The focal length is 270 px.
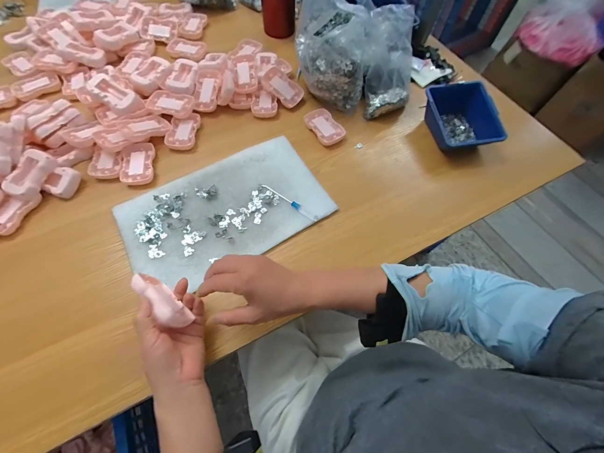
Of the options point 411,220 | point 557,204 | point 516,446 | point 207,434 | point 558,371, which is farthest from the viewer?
point 557,204

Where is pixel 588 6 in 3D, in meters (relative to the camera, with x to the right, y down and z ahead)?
(1.097, -0.844, 1.037)

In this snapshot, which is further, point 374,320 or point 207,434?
point 374,320

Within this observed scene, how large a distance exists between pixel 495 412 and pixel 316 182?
0.385 metres

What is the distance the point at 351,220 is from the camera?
468mm

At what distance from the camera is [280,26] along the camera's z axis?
66.7cm

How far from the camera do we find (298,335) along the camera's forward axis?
0.524m

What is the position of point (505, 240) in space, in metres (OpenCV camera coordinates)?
(0.882, 0.059, 1.173)

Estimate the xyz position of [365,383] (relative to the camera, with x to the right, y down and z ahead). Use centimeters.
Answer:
(8.7, 21.5, 37.2)

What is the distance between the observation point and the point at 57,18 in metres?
0.628

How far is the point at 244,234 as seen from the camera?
44.8 cm

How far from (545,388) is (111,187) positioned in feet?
2.057

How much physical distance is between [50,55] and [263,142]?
1.699 ft

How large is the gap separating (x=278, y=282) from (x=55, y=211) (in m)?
0.438

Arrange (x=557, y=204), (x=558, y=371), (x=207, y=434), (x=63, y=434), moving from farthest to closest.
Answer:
1. (x=557, y=204)
2. (x=63, y=434)
3. (x=207, y=434)
4. (x=558, y=371)

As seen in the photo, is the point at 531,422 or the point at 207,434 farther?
the point at 207,434

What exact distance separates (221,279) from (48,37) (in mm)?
741

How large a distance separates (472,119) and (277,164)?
1.314 ft

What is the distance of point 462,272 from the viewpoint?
0.305 meters

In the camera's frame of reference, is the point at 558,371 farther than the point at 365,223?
No

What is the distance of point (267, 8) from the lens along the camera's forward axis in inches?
25.42

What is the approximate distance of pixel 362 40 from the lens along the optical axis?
0.509m

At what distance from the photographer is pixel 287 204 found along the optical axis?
0.471 m
